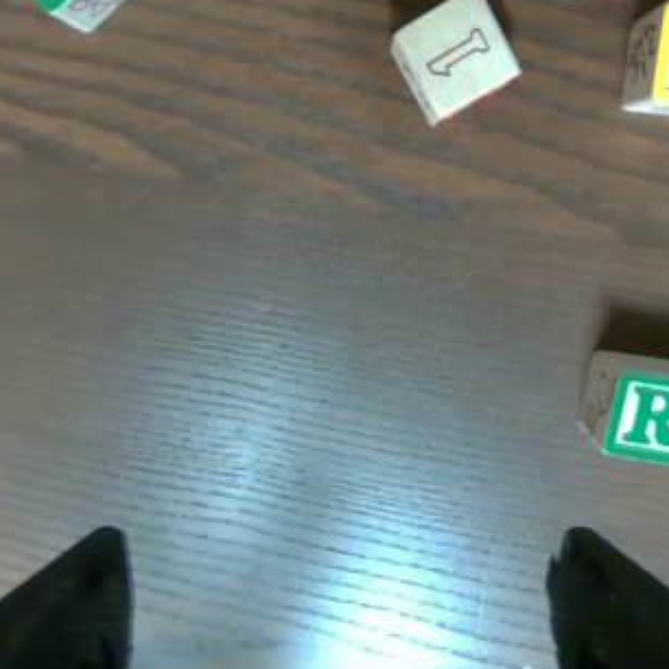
Q: Tell me the width of the cube seen at (453,53) in the real world. I need it in centimeters. No need to be exact.
A: 3 cm.
Q: how far away is the cube seen at (453,53) from the camera in this shot
I need it in centimeters. No need to be exact.
A: 22 cm.
